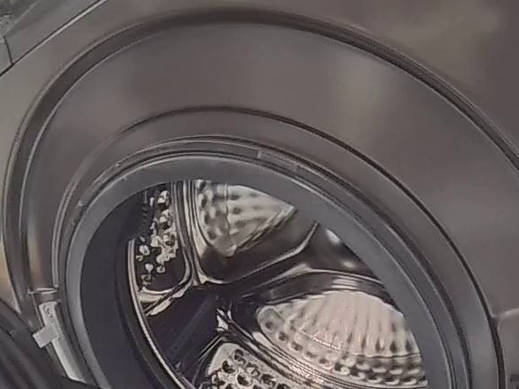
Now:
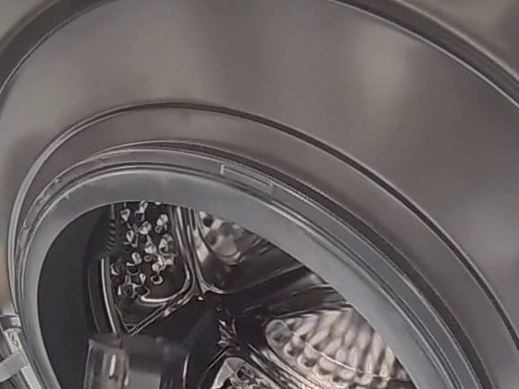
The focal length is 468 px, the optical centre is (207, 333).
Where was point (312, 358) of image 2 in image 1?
[299, 343]
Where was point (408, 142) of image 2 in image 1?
[387, 134]
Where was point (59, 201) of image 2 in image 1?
[113, 183]
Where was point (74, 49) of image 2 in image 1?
[139, 64]
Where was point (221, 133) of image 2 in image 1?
[254, 130]
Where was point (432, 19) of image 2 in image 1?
[402, 55]
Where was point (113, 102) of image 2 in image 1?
[169, 105]
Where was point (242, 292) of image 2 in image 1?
[237, 281]
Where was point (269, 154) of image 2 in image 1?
[290, 144]
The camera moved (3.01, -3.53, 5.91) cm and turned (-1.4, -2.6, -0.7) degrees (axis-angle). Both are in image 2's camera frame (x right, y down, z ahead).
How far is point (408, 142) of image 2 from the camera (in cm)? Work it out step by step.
Match in image 1: (387, 134)
Lens distortion: too large to triangulate
Estimated depth ≈ 12.1 cm
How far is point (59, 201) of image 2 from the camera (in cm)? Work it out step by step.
Match in image 1: (113, 183)
Lens distortion: too large to triangulate
Estimated depth ≈ 23.0 cm
